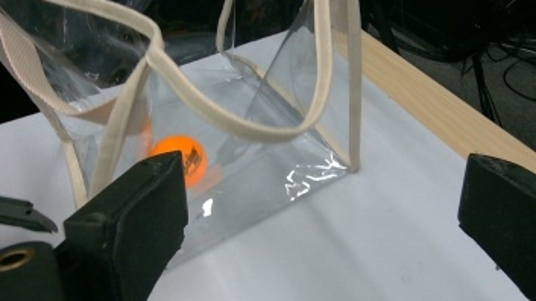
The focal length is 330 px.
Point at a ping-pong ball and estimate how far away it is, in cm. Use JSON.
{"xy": [196, 163], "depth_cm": 22.9}
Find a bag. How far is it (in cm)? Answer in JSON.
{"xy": [223, 93], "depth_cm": 42.2}
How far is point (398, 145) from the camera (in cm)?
36.5
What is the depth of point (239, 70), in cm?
44.0
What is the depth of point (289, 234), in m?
0.30
